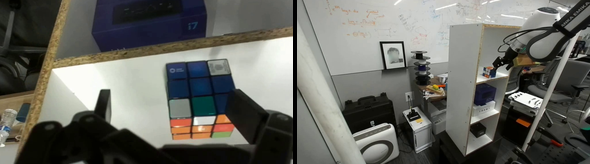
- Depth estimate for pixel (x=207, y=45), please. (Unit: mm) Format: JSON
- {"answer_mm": 197}
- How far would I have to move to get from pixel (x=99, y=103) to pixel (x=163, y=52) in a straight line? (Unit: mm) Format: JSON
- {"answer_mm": 93}
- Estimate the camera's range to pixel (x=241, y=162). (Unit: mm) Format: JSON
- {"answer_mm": 81}
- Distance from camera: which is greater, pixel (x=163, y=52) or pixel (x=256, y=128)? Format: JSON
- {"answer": "pixel (x=163, y=52)"}
